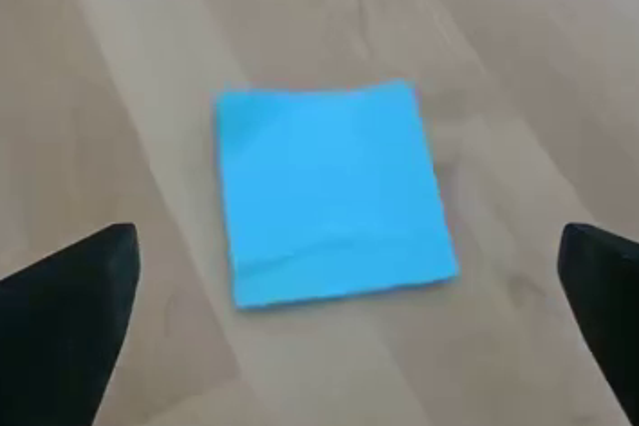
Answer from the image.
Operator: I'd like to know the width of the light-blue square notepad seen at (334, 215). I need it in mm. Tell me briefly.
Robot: 75 mm
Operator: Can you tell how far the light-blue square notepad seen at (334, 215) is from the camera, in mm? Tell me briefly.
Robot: Roughly 201 mm from the viewpoint.
